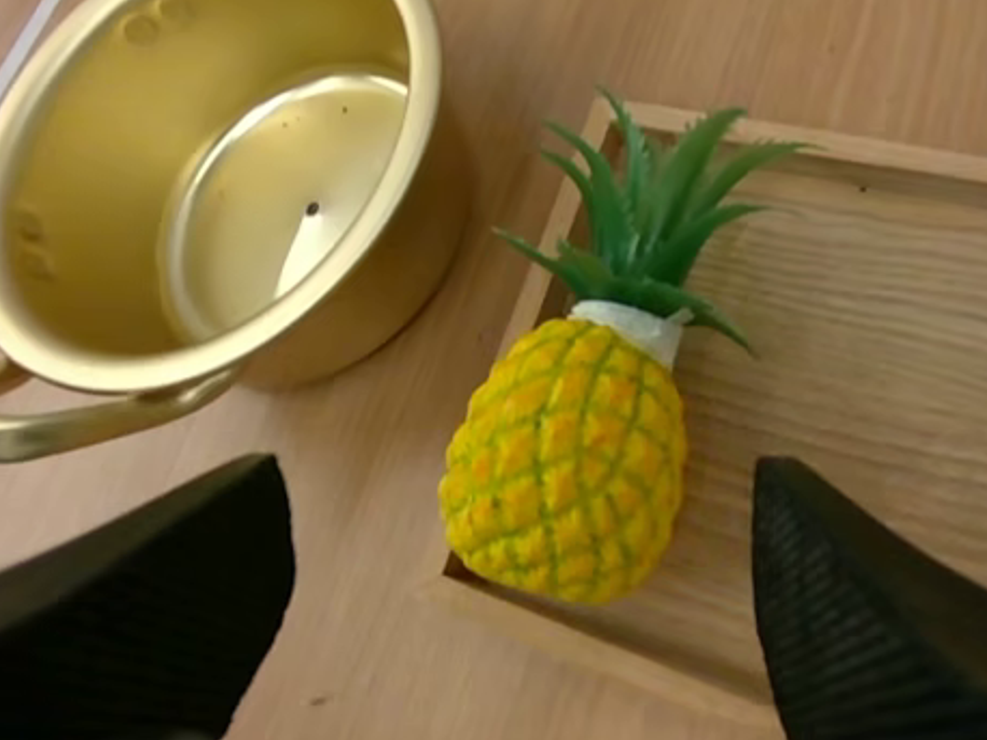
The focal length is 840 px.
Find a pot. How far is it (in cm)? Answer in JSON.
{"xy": [214, 201], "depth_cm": 32.2}
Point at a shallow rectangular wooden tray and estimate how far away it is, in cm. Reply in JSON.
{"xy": [919, 294], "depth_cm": 23.4}
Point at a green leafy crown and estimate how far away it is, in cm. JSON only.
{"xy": [656, 212], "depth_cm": 20.8}
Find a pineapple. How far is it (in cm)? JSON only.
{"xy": [559, 495], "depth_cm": 18.3}
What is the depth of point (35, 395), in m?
0.31
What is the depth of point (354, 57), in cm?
32.2
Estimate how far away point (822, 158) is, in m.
0.24
